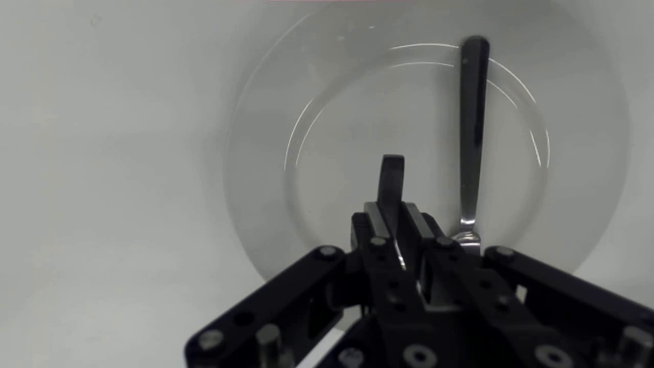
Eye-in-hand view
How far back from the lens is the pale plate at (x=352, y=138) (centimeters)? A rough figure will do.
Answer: 24 cm.
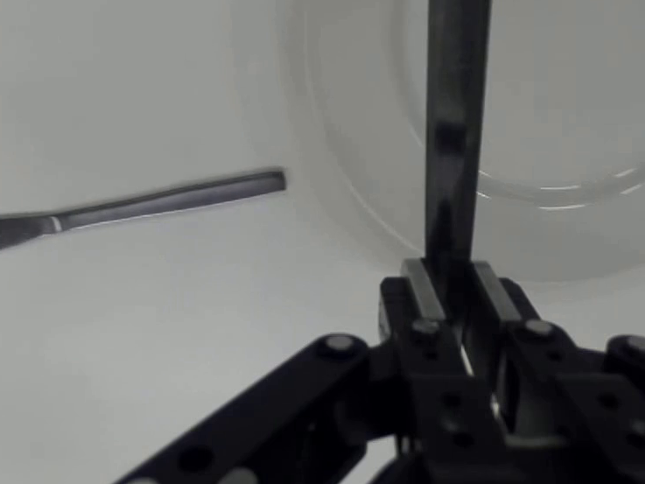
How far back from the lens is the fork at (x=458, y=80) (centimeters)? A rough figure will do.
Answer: 15 cm.
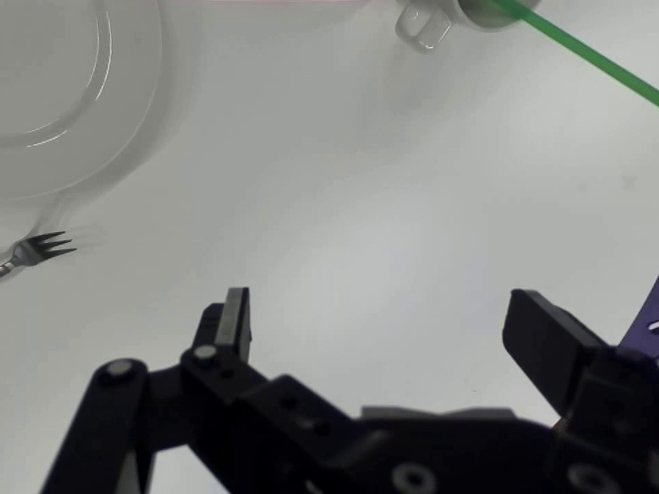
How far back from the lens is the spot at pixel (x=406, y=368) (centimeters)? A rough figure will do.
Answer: 66 cm.
